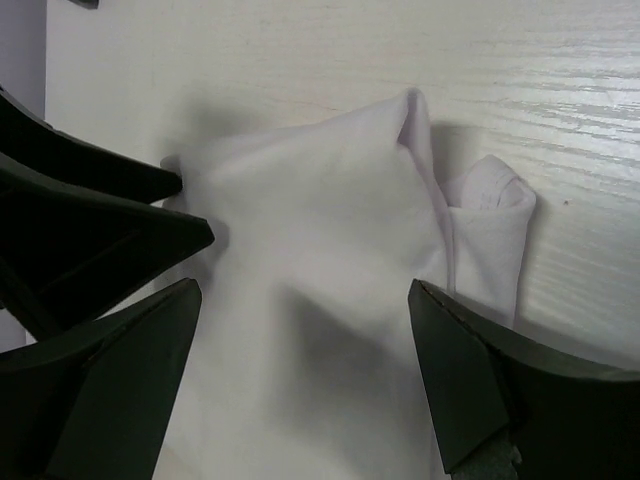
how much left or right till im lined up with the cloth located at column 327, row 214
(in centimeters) Right: 0.9cm
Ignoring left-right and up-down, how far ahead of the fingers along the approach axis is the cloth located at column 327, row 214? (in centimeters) 4.2cm
